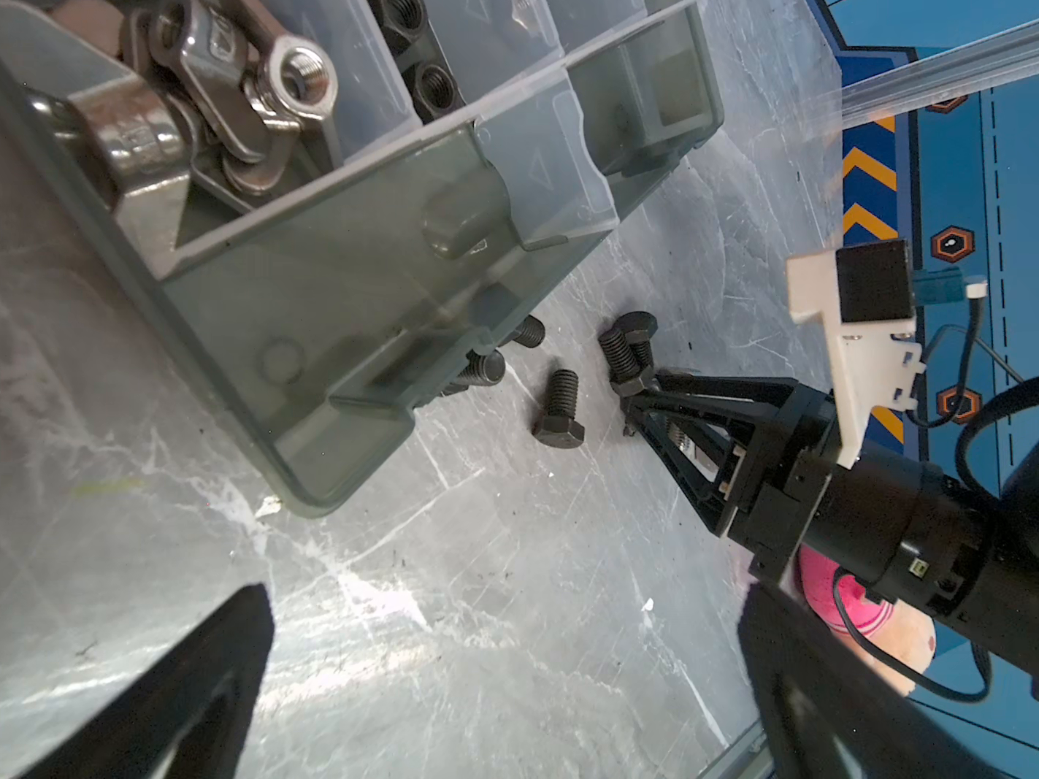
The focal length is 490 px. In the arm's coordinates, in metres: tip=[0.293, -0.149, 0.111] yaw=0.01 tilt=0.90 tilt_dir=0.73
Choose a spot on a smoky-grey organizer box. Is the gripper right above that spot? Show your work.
Smoky-grey organizer box: pixel (319, 306)
Going straight down, the gripper lands at: (299, 511)
Offset right in the picture ~ 0.003 m
Offset up in the picture ~ 0.065 m
Picture right, in the arm's axes = (cos(yaw), sin(yaw)) = (cos(0.01), sin(0.01)) = (1.000, 0.010)
Picture up, in the arm's axes = (-sin(yaw), cos(yaw)) = (-0.010, 1.000)
Move = offset right * picture right + offset up * picture up = 0.003 * (1.000, 0.010) + 0.065 * (-0.010, 1.000) = (0.002, 0.065) m
Goal = tip + move = (0.293, -0.149) + (0.002, 0.065) = (0.295, -0.084) m
Distance to move = sqrt(0.002**2 + 0.065**2) = 0.065 m
Lined up (within 0.02 m)? 0.065 >= 0.02, so no
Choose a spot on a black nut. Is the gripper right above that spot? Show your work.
Black nut: pixel (397, 1)
Going straight down, the gripper lands at: (299, 511)
Offset right in the picture ~ 0.024 m
Offset up in the picture ~ 0.173 m
Picture right, in the arm's axes = (cos(yaw), sin(yaw)) = (cos(0.01), sin(0.01)) = (1.000, 0.010)
Picture up, in the arm's axes = (-sin(yaw), cos(yaw)) = (-0.010, 1.000)
Move = offset right * picture right + offset up * picture up = 0.024 * (1.000, 0.010) + 0.173 * (-0.010, 1.000) = (0.022, 0.173) m
Goal = tip + move = (0.293, -0.149) + (0.022, 0.173) = (0.315, 0.024) m
Distance to move = sqrt(0.022**2 + 0.173**2) = 0.174 m
Lined up (within 0.02 m)? 0.174 >= 0.02, so no
